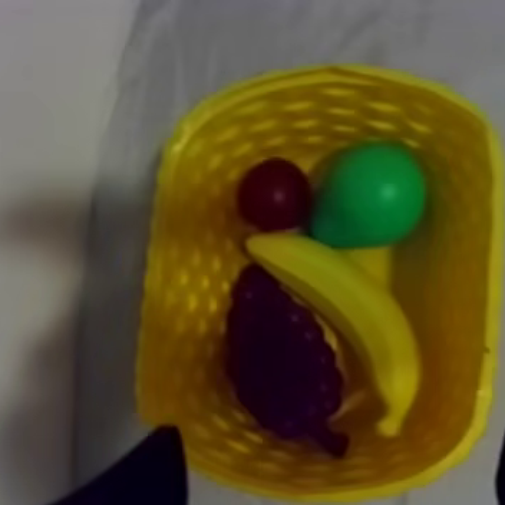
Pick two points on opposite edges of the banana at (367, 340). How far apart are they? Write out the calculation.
Physical size ≈ 13.0 cm
Endpoints: (293, 235), (412, 404)
Apparent size = √((412 − 293)² + (404 − 235)²) = 207 px
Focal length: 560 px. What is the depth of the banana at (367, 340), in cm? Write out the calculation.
Distance = focal length × physical size / apparent size = 560 × 13.0 / 207 = 35.2 cm
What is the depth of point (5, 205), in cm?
28.9
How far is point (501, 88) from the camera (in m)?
0.372
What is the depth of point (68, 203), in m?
0.360
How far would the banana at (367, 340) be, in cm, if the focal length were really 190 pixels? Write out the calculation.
Distance = focal length × physical size / apparent size = 190 × 13.0 / 207 = 11.9 cm
